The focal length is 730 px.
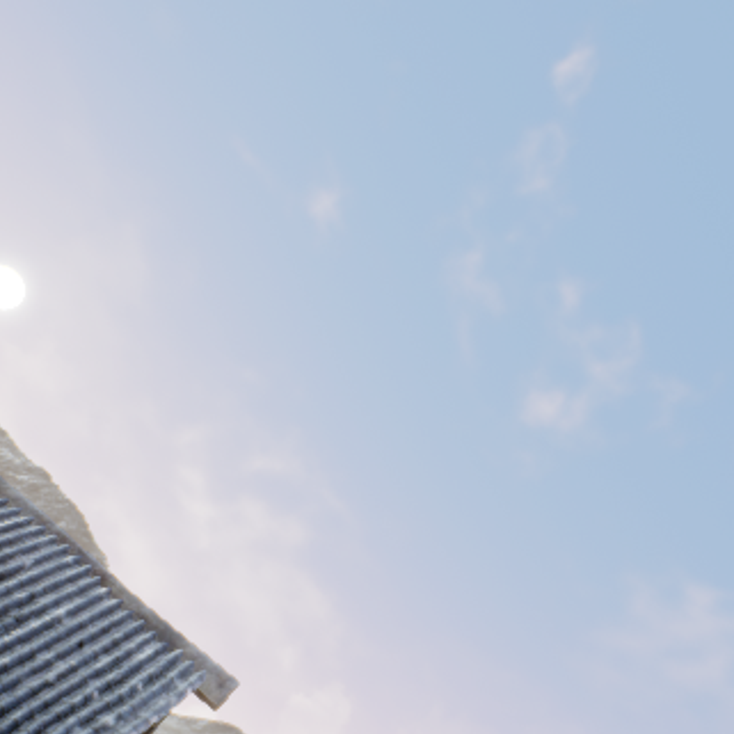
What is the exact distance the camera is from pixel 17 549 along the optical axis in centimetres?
816

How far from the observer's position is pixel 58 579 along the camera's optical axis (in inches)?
321

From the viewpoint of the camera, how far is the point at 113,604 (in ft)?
27.5

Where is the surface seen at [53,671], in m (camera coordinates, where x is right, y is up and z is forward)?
(-3.10, -3.08, 6.94)

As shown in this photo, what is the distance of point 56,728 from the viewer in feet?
20.8

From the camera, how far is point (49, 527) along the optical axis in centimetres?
890

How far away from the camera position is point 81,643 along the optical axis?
7.50 meters

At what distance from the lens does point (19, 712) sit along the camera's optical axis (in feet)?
20.5

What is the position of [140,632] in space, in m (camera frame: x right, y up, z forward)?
(-2.68, -3.23, 8.35)

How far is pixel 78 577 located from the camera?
8.46m

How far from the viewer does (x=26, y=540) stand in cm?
849
